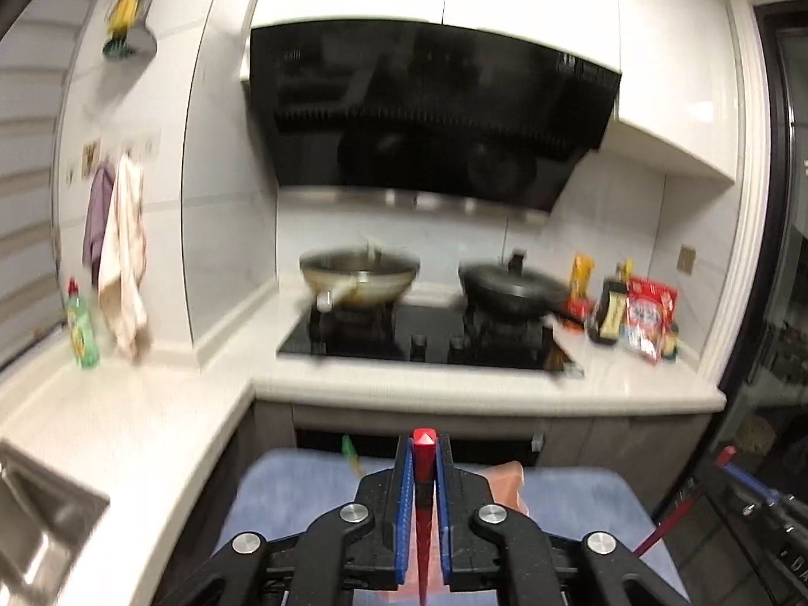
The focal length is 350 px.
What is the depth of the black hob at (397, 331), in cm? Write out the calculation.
Real span ≈ 71.6 cm
Opposite edges: (296, 325), (555, 342)
Apparent span = √((555 − 296)² + (342 − 325)²) = 260 px
Distance = focal length × real span ÷ apparent span = 350 × 71.6 ÷ 260 = 96.4 cm
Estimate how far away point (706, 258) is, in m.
0.880
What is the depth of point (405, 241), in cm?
114.3
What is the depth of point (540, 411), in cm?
74.3
